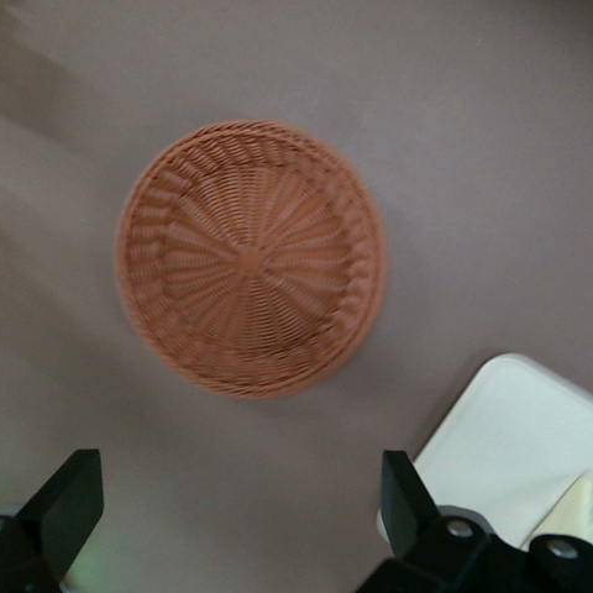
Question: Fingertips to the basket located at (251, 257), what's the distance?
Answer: Distance from the fingertips to the basket located at (251, 257): 39.9 cm.

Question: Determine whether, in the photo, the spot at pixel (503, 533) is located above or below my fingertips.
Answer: The spot at pixel (503, 533) appears below the fingertips in the photo.

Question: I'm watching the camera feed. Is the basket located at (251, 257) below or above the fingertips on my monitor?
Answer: In the picture, the basket located at (251, 257) is above the fingertips.

